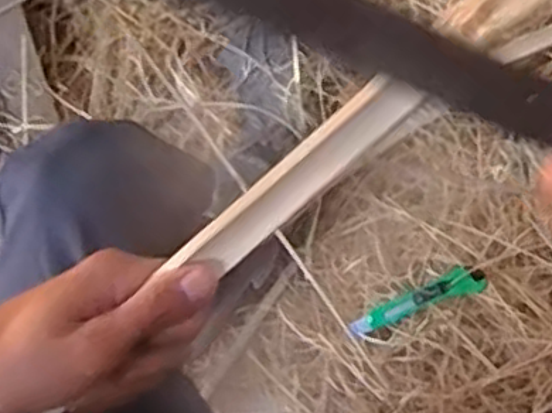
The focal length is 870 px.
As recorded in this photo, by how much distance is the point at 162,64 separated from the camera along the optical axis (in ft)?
3.881

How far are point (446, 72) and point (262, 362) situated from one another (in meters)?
0.685

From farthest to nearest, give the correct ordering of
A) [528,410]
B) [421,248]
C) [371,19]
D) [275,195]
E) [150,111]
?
[150,111], [421,248], [528,410], [275,195], [371,19]

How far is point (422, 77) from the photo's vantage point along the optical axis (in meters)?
0.373

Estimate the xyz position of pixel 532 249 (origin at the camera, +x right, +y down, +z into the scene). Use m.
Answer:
(0.298, 0.050, 0.995)

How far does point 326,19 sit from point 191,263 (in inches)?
5.37

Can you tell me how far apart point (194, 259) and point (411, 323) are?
60.5 centimetres

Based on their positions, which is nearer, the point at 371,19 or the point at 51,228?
the point at 371,19

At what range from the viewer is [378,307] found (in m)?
1.007

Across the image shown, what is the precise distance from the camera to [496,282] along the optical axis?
989 mm

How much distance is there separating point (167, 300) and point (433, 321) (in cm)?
61.3

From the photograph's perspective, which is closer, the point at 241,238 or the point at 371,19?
the point at 371,19

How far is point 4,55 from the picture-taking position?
3.891 ft

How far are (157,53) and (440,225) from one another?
1.486 ft

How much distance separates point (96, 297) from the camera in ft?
1.361

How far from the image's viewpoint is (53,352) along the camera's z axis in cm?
40.0

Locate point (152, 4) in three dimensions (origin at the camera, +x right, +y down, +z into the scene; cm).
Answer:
(-16.6, -27.0, 120.2)

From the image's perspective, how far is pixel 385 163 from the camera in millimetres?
1074

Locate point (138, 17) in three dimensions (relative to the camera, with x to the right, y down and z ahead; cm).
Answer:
(-18.5, -25.3, 120.4)

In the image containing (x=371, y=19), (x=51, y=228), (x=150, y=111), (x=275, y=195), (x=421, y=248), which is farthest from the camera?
(x=150, y=111)

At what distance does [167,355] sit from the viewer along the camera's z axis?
436 mm

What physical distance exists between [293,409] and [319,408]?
0.030 m

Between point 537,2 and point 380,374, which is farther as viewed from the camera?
point 380,374
